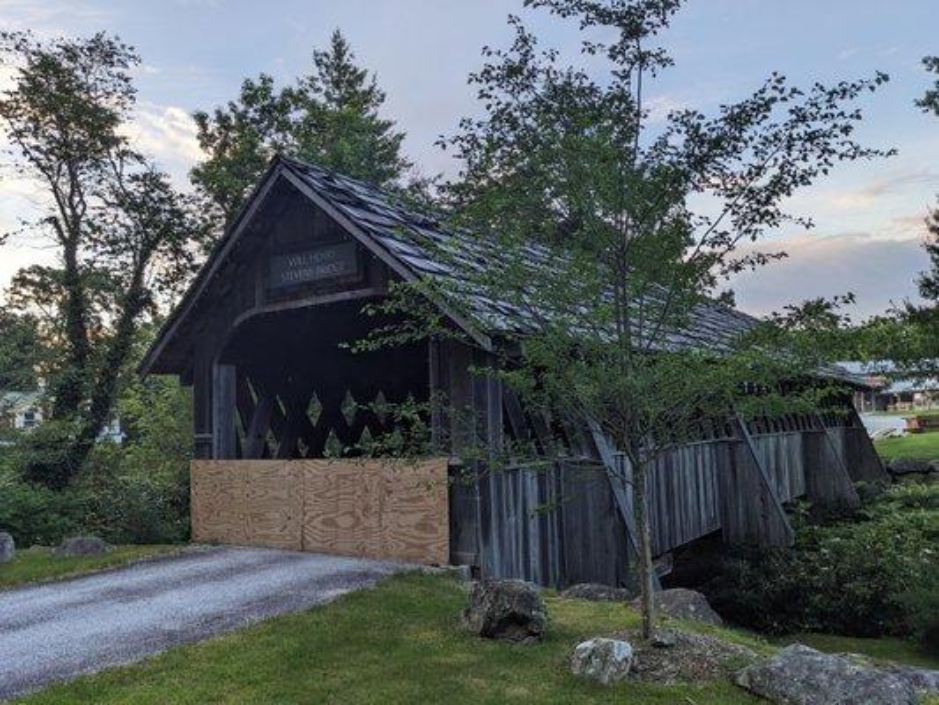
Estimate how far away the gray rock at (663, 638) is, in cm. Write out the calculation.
Edge pixels: (650, 640), (677, 640)
Physical size ≈ 22.6 cm
Size in pixels = 677 - 650 = 27 px
Focal length ≈ 760 px
Distance from the camera = focal length × physical size / size in pixels = 760 × 22.6 / 27 = 636.1 cm
